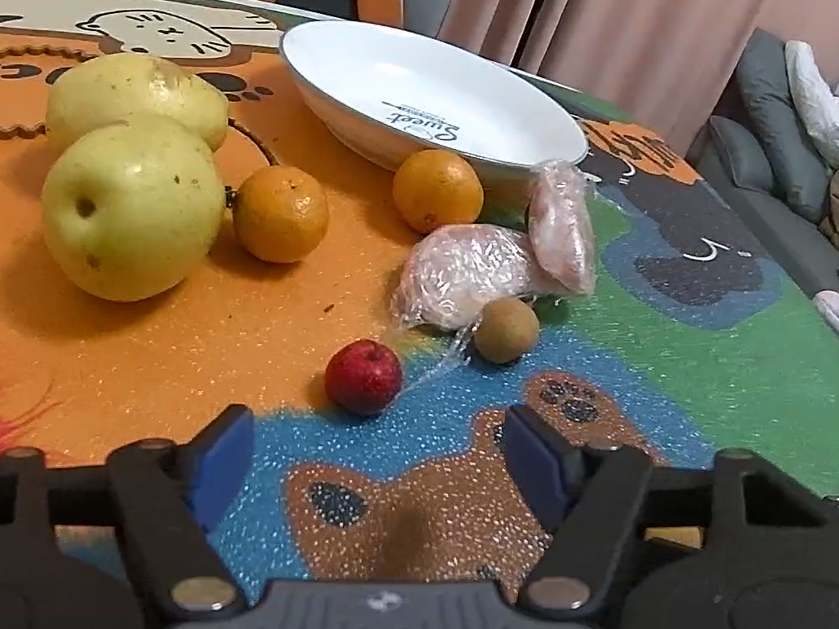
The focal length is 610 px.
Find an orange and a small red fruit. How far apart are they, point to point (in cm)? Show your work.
Orange: at (281, 213), depth: about 23.0 cm
Small red fruit: at (362, 376), depth: about 19.3 cm
Gap across the image: about 6.4 cm
Depth gap = 23.0 - 19.3 = 3.7 cm
Total distance = sqrt(gap across the image^2 + depth gap^2) = sqrt(6.4^2 + 3.7^2) = 7.4 cm
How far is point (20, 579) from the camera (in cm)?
5.5
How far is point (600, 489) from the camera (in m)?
0.084
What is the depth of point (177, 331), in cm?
20.5
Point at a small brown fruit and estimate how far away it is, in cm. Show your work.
Pixel: (506, 327)
Opposite edges: (481, 355), (529, 306)
Span in the image = sqrt((529 - 481)^2 + (355 - 306)^2) = 69 px
True span: about 2.7 cm
Depth = focal length * true span / span in the image = 610 * 2.7 / 69 = 23.9 cm
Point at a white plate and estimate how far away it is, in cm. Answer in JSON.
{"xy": [428, 95], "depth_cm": 43.6}
